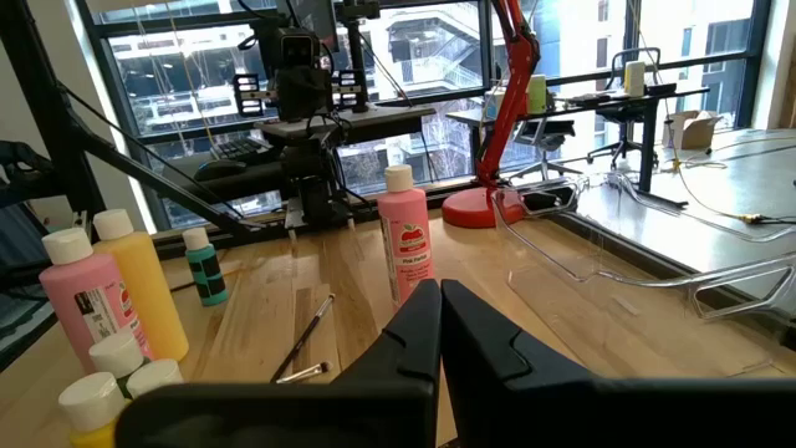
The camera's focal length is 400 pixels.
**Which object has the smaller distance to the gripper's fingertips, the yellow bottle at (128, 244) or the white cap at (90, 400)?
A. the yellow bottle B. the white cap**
B. the white cap

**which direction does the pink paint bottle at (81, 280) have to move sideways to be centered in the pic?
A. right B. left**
A. right

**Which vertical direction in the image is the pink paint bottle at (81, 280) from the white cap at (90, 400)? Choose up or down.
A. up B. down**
A. up

